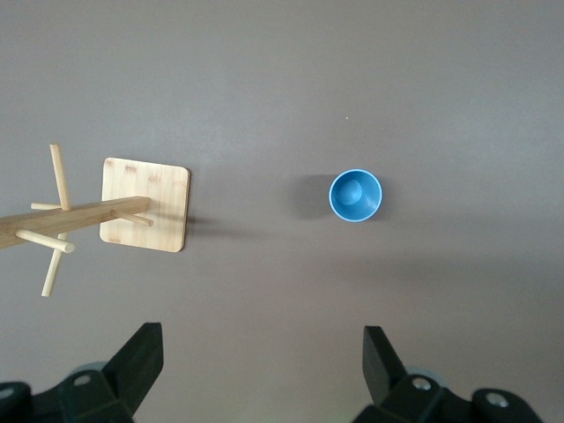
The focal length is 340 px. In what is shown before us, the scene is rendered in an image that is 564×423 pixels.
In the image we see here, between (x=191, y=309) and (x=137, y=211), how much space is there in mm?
217

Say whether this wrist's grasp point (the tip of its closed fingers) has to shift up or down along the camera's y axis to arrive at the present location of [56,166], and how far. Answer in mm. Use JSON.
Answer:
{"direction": "up", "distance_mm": 120}

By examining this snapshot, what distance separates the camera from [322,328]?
65.4 centimetres

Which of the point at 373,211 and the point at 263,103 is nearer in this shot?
the point at 373,211

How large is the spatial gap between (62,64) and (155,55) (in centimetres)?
17.8

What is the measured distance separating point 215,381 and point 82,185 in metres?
0.464

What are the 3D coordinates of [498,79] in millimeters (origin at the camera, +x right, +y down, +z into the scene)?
(365, -232, 579)

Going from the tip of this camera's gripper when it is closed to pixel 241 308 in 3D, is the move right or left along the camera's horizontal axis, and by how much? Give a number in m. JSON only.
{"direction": "left", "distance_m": 0.072}

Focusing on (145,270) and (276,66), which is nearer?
(276,66)

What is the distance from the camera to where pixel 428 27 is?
1.888 ft

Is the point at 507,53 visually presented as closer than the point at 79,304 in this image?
Yes

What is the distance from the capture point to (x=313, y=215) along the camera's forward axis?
629 millimetres

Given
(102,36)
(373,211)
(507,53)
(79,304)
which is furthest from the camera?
(79,304)

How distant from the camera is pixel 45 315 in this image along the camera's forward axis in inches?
27.09

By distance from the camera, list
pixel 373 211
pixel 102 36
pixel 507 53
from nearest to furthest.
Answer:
1. pixel 373 211
2. pixel 507 53
3. pixel 102 36

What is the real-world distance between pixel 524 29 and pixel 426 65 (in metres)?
0.167

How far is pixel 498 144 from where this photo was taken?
59.2 centimetres

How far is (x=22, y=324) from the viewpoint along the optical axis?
27.31 inches

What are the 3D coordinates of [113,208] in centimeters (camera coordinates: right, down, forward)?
(-25.5, -1.0, 50.4)

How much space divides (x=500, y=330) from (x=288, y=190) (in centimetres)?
47.3

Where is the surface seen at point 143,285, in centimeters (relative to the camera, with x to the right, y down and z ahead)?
(-27.7, 13.9, 66.7)

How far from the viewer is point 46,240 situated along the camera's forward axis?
1.077ft

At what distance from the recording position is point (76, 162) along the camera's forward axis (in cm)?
64.5

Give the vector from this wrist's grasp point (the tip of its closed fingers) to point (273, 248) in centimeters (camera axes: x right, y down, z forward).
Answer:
(-1.1, 0.1, 47.7)

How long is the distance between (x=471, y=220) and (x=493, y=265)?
0.094m

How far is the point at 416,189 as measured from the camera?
2.005 feet

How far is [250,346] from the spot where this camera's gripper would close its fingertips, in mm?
543
